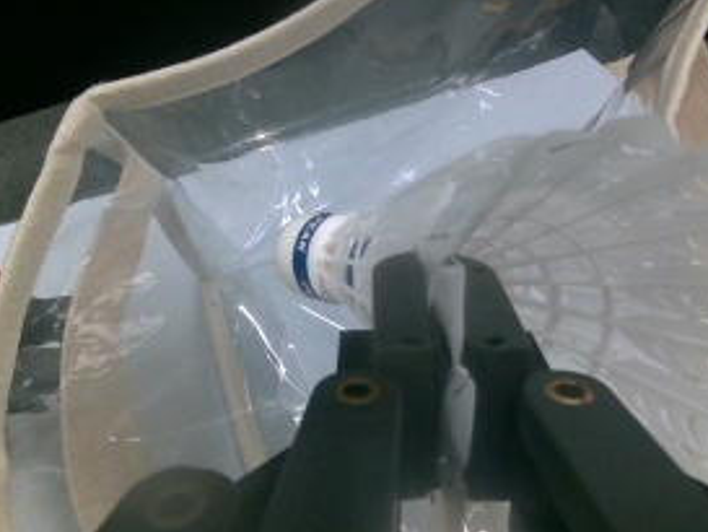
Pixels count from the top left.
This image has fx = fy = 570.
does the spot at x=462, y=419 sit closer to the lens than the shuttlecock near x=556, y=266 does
yes
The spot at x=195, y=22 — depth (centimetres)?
about 124.9 centimetres
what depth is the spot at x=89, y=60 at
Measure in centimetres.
about 129.3 centimetres
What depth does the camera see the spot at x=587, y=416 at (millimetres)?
about 65 millimetres
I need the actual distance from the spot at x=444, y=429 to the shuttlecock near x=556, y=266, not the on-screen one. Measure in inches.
about 3.6 inches
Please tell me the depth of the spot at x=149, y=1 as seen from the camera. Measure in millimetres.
about 1207 millimetres
